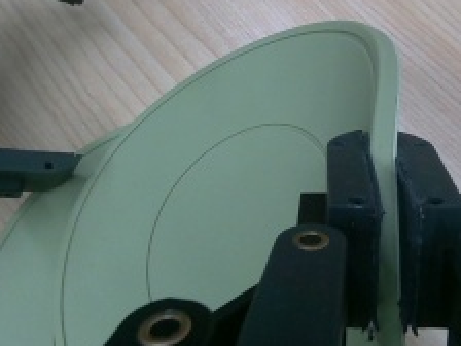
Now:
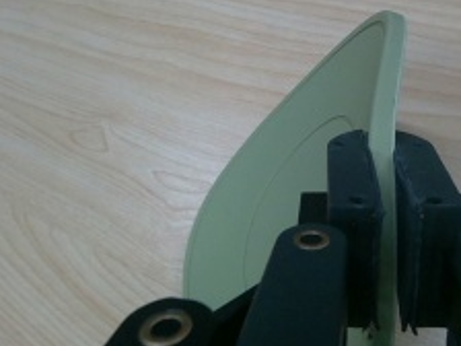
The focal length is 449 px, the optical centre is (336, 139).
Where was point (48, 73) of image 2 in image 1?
out of view
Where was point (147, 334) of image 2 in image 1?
on the gripper
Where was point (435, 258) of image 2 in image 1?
on the gripper
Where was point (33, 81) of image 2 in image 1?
out of view
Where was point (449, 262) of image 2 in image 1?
on the gripper
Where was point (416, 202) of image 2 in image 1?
on the gripper
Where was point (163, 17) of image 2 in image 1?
out of view
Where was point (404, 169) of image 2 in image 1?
on the gripper
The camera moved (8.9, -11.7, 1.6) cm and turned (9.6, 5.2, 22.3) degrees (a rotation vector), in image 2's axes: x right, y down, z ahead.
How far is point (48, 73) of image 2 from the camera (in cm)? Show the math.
Same point in image 1: out of view, so can't triangulate
Depth by eye ~ 29.6 cm
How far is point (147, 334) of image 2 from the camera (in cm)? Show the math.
Same point in image 1: it moves with the camera, so can't triangulate
Depth by eye ~ 5.6 cm
